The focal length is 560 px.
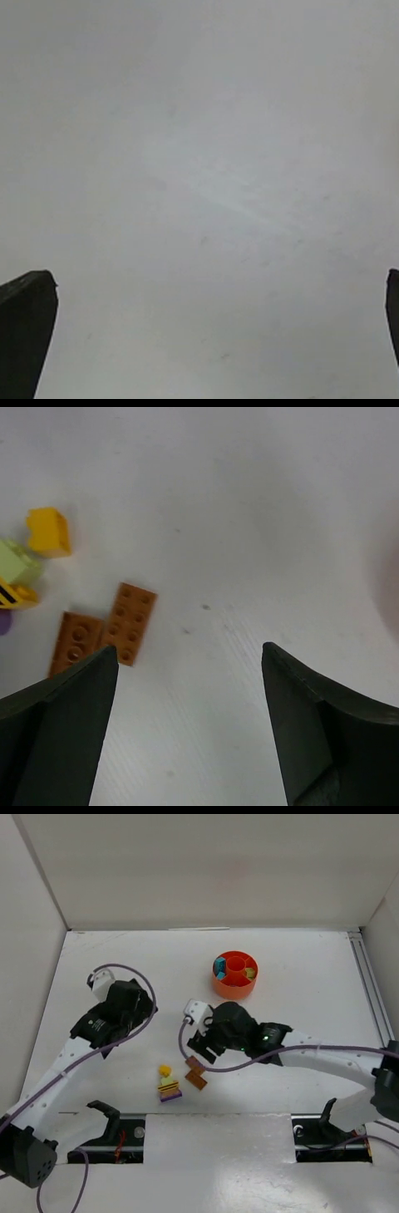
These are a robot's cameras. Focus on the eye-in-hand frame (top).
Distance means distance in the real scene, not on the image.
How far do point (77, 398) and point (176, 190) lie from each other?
133 mm

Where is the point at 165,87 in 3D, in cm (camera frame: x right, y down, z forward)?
(-2.0, -6.6, 33.7)

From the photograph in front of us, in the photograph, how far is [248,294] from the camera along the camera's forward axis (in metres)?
0.351

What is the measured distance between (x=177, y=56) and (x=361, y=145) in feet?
0.453

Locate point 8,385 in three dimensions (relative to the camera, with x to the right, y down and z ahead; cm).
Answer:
(-4.2, 4.1, 12.4)

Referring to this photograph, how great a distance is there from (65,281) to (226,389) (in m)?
0.121

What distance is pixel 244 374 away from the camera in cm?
34.9

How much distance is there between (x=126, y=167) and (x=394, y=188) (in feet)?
0.616

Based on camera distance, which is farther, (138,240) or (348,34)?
(348,34)

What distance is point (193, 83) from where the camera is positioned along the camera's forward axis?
34.2 cm

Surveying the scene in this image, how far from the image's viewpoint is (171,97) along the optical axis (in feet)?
1.110

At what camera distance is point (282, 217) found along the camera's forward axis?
35.9 centimetres

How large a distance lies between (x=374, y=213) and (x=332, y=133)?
63 mm

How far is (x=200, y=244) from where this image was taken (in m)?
0.342

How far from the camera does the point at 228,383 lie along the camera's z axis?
1.135ft

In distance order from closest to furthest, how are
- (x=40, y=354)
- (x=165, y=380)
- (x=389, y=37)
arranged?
(x=40, y=354)
(x=165, y=380)
(x=389, y=37)

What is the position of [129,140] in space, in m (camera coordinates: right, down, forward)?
(-0.041, -0.034, 0.330)

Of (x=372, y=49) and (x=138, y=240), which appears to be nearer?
(x=138, y=240)

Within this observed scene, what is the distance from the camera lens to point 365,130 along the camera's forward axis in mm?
378

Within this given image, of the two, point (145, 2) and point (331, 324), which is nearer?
point (145, 2)

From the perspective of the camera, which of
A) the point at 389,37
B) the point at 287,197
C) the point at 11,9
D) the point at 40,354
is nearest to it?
the point at 40,354

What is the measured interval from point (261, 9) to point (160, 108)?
0.094 m

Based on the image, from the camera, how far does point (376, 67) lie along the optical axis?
1.251 feet
